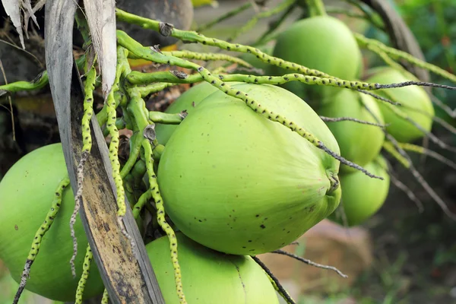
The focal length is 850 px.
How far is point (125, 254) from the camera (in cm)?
94.3
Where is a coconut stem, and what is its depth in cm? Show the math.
Location: (231, 92)
Edge pixels: (119, 33), (381, 178)
Size in pixels = sqrt((381 - 119)^2 + (178 - 33)^2) = 299 px
True size ≈ 33.3 cm
Distance = focal length * true size / size in pixels = 850 * 33.3 / 299 = 94.7 cm
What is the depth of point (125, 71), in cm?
101.7
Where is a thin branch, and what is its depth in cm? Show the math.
Location: (310, 262)
Edge pixels: (271, 251), (347, 276)
Size in pixels = sqrt((347 - 271)^2 + (276 - 251)^2) = 80 px
True size ≈ 10.7 cm
Distance = focal length * true size / size in pixels = 850 * 10.7 / 80 = 113.7 cm
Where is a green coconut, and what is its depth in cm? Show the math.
Location: (248, 173)
Edge pixels: (160, 188), (338, 152)
Size in pixels = sqrt((338 - 160)^2 + (188 - 152)^2) = 182 px
True size ≈ 20.0 cm
Distance = focal length * true size / size in pixels = 850 * 20.0 / 182 = 93.4 cm
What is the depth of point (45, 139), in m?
1.265
